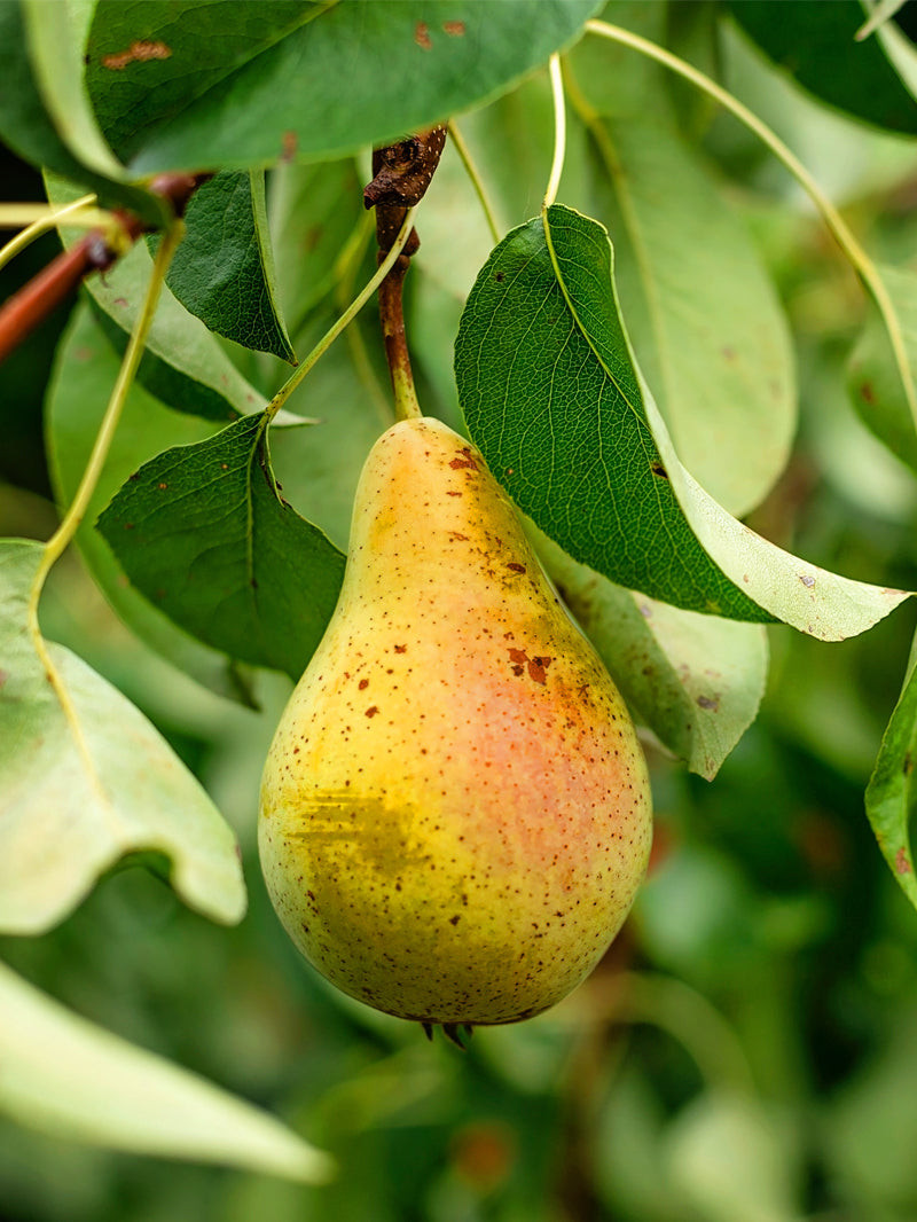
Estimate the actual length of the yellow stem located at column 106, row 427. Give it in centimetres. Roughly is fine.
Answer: At full length, the yellow stem located at column 106, row 427 measures close to 7 cm.
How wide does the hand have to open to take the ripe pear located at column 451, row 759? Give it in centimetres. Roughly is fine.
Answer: The real-world width of the ripe pear located at column 451, row 759 is close to 6 cm.
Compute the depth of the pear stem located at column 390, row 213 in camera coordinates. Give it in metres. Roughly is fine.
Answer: The camera sees the pear stem located at column 390, row 213 at a depth of 0.33 m.
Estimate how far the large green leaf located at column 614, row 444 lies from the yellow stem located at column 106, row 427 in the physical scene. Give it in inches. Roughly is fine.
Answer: The estimated distance from the large green leaf located at column 614, row 444 to the yellow stem located at column 106, row 427 is 3 in.
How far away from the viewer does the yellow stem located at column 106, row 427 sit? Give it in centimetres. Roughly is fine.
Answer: The estimated depth of the yellow stem located at column 106, row 427 from the camera is 29 cm.
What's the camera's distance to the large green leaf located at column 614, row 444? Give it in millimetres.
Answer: The camera is separated from the large green leaf located at column 614, row 444 by 318 mm.
